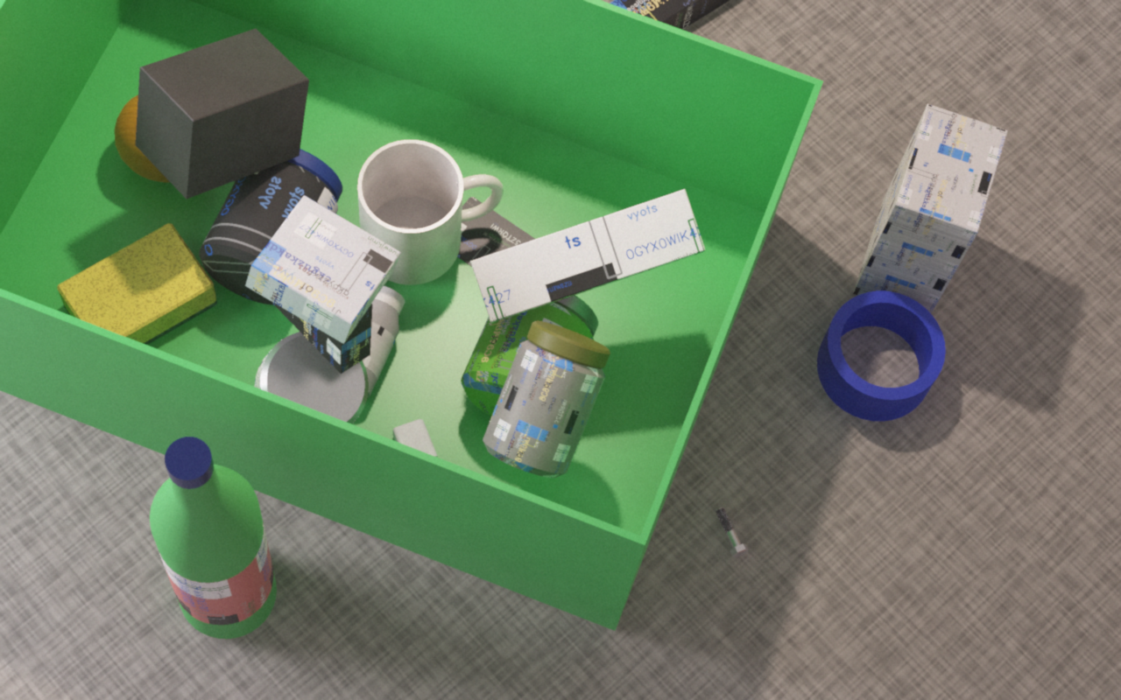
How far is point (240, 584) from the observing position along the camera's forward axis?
56.52 inches

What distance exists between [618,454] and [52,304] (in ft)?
1.58

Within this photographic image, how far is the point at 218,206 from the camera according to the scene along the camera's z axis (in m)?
1.69

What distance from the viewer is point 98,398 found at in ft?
5.04

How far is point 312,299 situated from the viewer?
4.741ft

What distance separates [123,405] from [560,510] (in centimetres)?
37.4

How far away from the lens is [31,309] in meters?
1.41

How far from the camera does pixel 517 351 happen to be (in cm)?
156.1

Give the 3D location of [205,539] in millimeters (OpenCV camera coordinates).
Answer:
(-241, 129, 1357)

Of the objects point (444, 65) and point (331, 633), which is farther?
point (444, 65)

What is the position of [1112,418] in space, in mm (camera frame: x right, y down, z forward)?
(461, 57, 1672)

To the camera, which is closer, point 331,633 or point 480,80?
point 331,633

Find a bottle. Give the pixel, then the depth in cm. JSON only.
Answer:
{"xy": [213, 542], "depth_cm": 136.2}

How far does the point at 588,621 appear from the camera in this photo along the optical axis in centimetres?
157.2

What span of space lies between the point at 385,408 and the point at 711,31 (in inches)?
18.34

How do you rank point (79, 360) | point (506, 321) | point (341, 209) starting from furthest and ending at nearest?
point (341, 209), point (506, 321), point (79, 360)

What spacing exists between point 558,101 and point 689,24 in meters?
0.18

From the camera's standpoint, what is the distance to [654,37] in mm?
1549

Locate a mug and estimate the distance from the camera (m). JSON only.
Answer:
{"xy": [417, 201], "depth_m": 1.700}
